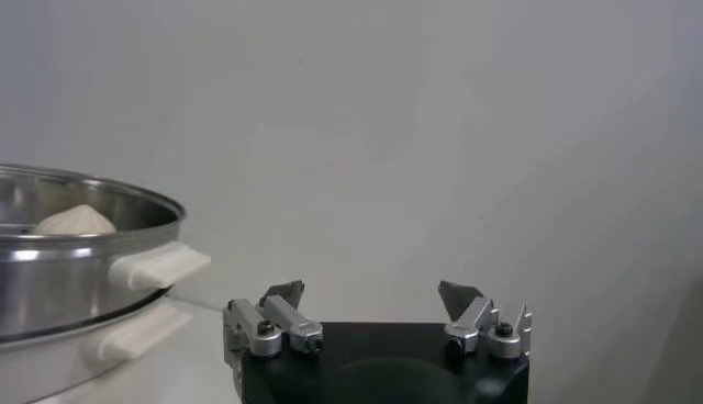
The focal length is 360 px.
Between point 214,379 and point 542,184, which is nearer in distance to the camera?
point 214,379

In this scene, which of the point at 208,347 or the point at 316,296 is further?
the point at 316,296

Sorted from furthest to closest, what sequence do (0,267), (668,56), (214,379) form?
(668,56)
(214,379)
(0,267)

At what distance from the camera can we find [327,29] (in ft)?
1.941

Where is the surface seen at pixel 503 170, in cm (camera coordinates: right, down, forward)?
(23.2, -5.1, 56.2)

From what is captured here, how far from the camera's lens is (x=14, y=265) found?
0.231 meters

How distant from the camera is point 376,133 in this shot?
59.2 cm

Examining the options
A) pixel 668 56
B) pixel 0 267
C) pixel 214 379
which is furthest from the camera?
pixel 668 56

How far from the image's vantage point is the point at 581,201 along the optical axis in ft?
1.808

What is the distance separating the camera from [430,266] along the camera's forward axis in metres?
0.594

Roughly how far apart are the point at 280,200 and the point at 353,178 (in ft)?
0.441

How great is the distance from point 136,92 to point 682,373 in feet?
3.361

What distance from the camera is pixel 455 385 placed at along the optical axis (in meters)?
0.125

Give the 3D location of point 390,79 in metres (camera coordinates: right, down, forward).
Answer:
(0.056, -0.200, 0.580)

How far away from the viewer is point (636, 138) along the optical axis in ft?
1.746

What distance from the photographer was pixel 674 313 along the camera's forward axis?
555 millimetres

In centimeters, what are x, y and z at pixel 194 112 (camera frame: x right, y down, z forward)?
(-28.4, -16.1, 63.4)

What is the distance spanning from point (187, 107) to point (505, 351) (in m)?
0.649

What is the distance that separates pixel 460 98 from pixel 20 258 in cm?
54.4

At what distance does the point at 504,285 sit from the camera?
58.1cm

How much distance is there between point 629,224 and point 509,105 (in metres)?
0.259

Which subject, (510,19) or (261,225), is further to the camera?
(261,225)

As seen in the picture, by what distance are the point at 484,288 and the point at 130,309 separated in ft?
1.622
